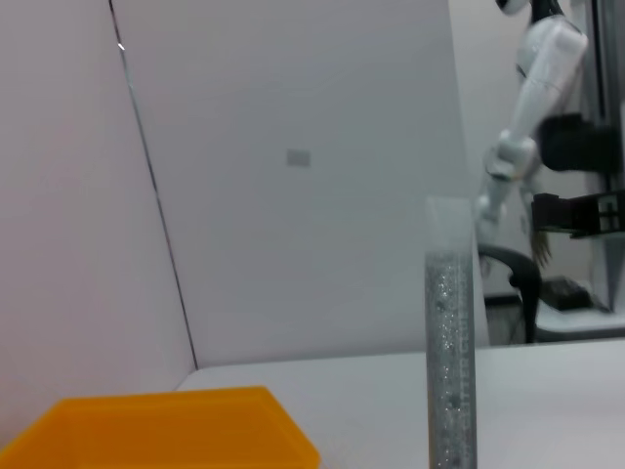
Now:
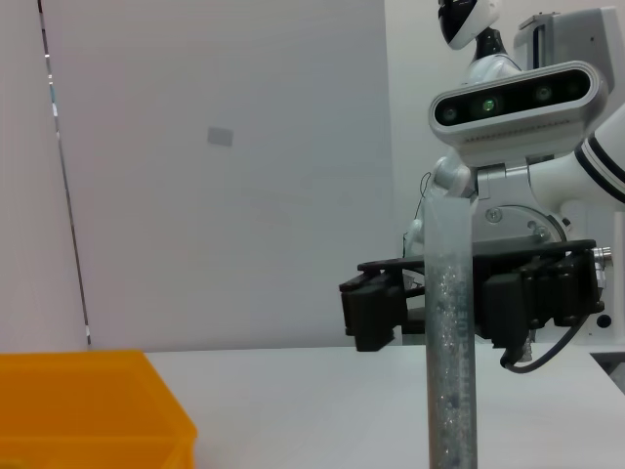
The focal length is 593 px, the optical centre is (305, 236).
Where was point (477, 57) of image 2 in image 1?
[532, 20]
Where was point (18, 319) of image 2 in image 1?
[135, 345]
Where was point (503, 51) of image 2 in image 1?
[559, 12]
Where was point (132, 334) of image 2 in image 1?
[230, 345]
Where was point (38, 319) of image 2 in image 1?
[150, 341]
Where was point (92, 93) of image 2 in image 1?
[176, 128]
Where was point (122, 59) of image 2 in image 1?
[202, 94]
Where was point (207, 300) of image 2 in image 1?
[297, 310]
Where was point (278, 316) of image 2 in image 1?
[365, 321]
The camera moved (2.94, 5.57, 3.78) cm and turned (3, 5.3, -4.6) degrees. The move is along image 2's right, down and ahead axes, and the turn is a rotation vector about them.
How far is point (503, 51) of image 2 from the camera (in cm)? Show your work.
Match in image 1: (559, 12)
Lens distortion: small
Without the rotation = (559, 12) rotated by (-3, -5.3, 4.6) degrees = (508, 72)
Parallax in y = 72 - 51 = 21 px
Pixels from centre = 72 - 236 = -164 px
Depth = (focal length × move down - pixels from centre × move ahead) / parallax = (593 × 5.57 - (-164) × 3.78) / 21 = (3303.01 - (-619.92)) / 21 = 3922.93 / 21 = 186.8 cm
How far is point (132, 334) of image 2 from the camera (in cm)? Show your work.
Match in image 1: (230, 345)
Lens distortion: small
Without the rotation = (230, 345) rotated by (-3, -5.3, 4.6) degrees = (162, 371)
Parallax in y = 371 - 334 = 37 px
Pixels from centre = 371 - 236 = 135 px
Depth = (focal length × move down - pixels from centre × move ahead) / parallax = (593 × 5.57 - 135 × 3.78) / 37 = (3303.01 - 510.3) / 37 = 2792.71 / 37 = 75.5 cm
